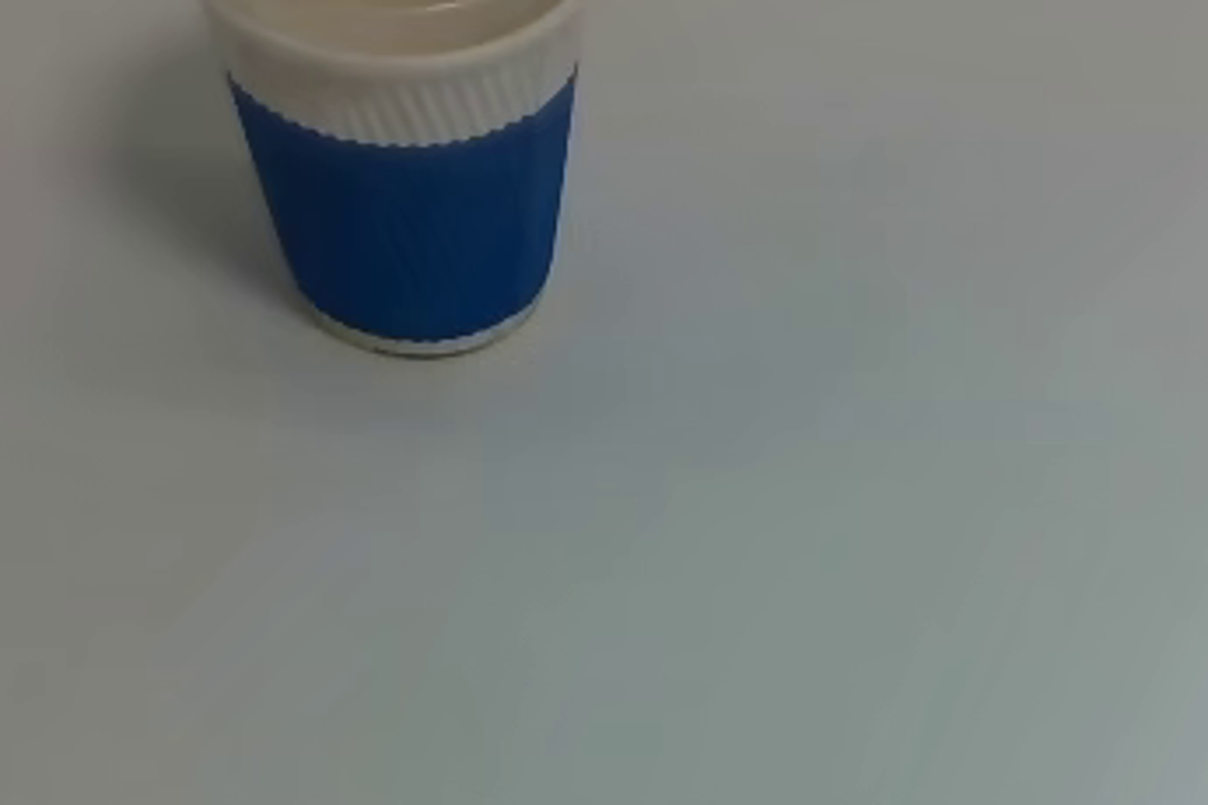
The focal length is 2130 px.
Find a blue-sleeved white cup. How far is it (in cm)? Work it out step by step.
Location: (390, 103)
Endpoints: (236, 106), (572, 106)
Size in the image = 572 - 236 = 336 px
Physical size ≈ 5.2 cm
Depth = focal length · physical size / size in the image = 2130 · 5.2 / 336 = 33.0 cm
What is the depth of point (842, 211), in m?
0.411
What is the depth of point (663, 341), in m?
0.384
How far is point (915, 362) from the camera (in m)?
0.389
